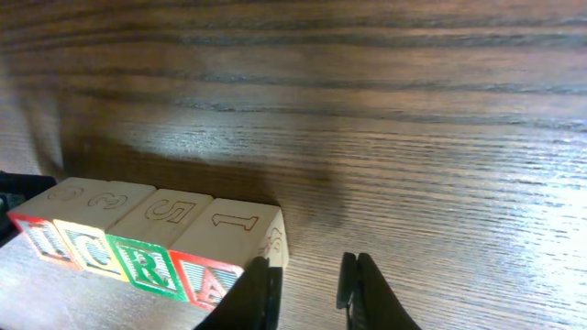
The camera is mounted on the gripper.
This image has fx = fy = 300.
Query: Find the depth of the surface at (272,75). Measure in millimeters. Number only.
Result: 90
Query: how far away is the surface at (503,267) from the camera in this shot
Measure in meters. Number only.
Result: 0.096
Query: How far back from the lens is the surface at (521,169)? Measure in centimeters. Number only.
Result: 7.9
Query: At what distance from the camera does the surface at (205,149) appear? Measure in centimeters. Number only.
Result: 11.3
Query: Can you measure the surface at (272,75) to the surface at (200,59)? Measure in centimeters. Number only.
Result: 2.5
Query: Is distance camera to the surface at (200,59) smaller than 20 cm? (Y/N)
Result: Y.
